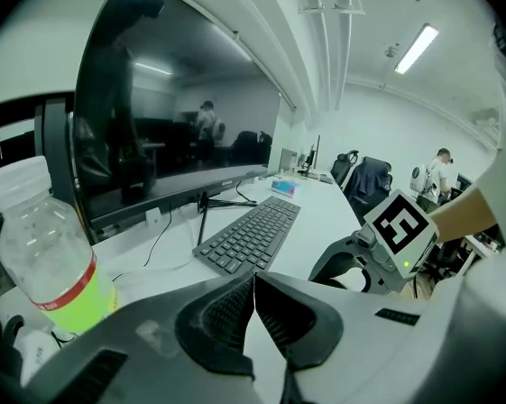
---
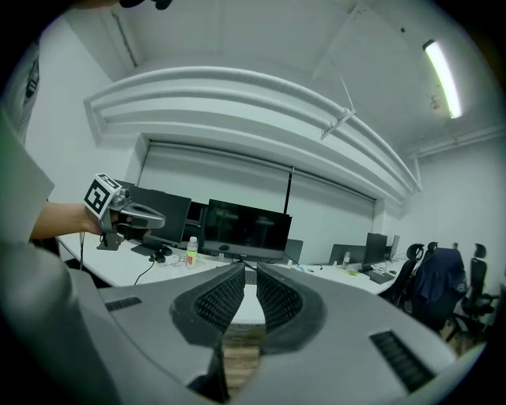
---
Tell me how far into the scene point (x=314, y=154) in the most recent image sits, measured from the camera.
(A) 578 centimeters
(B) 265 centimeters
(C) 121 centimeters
C
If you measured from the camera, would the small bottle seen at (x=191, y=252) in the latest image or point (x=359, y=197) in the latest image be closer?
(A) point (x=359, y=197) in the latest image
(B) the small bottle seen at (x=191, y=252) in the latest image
B
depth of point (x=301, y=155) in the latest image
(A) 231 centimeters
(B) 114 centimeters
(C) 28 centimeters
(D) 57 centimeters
B
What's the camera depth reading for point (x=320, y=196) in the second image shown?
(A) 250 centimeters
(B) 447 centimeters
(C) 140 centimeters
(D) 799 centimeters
C
